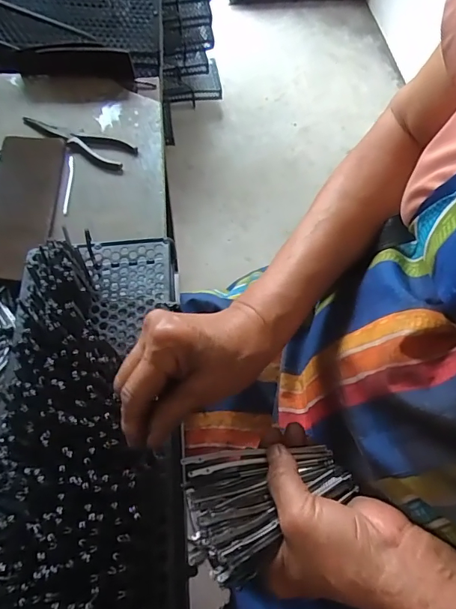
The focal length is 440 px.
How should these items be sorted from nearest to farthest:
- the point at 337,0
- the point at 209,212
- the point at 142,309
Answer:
the point at 142,309 < the point at 209,212 < the point at 337,0

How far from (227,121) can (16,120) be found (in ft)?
2.99

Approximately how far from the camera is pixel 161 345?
10.97 inches

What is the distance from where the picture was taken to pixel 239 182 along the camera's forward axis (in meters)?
1.29

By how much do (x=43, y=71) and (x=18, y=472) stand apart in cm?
67.3

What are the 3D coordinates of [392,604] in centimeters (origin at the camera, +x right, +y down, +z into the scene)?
(8.8, 16.0, 24.0)

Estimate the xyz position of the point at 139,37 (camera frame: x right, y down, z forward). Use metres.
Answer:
(-0.156, -0.472, 0.761)

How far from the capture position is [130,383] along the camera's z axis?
285 mm

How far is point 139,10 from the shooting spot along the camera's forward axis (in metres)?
0.77

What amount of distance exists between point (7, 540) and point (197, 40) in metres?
1.38

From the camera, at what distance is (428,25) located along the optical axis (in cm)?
155.4

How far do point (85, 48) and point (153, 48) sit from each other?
0.13 meters

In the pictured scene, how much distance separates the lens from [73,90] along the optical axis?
710 millimetres

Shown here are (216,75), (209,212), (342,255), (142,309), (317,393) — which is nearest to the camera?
(342,255)

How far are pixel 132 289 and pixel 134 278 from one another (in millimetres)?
12

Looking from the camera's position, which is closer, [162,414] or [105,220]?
[162,414]

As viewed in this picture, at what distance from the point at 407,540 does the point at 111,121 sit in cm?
65.4

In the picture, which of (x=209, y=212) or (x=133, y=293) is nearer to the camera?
(x=133, y=293)

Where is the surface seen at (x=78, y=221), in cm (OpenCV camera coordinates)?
(-19.5, -10.9, 57.4)

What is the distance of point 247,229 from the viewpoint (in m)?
1.22

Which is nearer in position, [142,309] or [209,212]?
[142,309]

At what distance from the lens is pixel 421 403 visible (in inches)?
10.01

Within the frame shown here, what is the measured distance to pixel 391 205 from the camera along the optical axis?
330 mm
